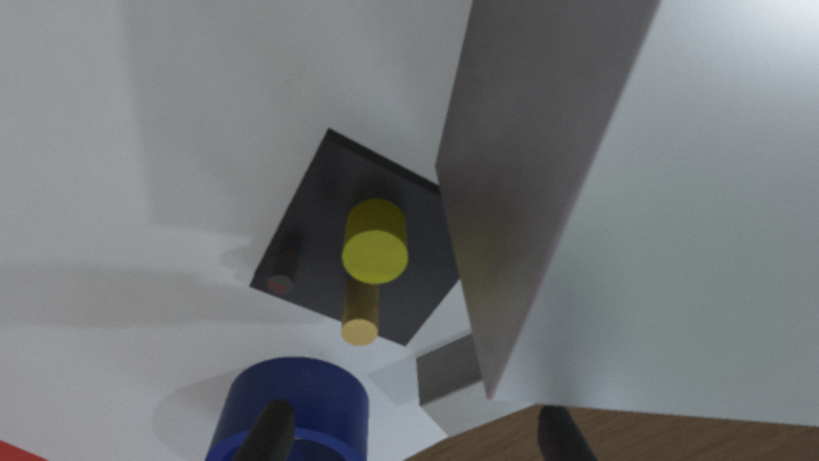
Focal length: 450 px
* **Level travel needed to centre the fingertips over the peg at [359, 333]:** 25 mm
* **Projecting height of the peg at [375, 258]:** 28 mm
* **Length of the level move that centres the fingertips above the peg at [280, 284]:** 60 mm
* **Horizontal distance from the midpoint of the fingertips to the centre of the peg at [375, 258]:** 34 mm
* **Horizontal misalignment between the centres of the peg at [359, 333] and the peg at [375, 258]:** 40 mm
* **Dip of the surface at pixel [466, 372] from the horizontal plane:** 90°
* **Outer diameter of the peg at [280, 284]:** 12 mm
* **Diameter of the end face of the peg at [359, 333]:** 17 mm
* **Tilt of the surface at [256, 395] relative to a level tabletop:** 90°
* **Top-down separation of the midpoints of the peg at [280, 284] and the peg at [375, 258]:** 48 mm
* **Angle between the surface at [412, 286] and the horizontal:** 0°
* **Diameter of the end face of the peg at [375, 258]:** 28 mm
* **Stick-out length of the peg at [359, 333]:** 32 mm
